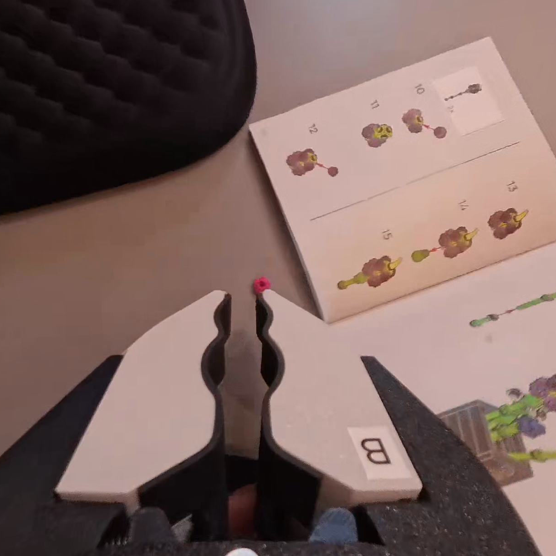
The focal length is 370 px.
From the viewpoint of this photo, the booklet at (475, 261) is 16.9 cm away.
From the viewpoint of this photo, the point at (313, 38) is 19.4 cm away.
From the viewpoint of this photo, the point at (324, 65) is 19.1 cm away.
From the viewpoint of this photo, the point at (519, 233) is 17.2 cm away.
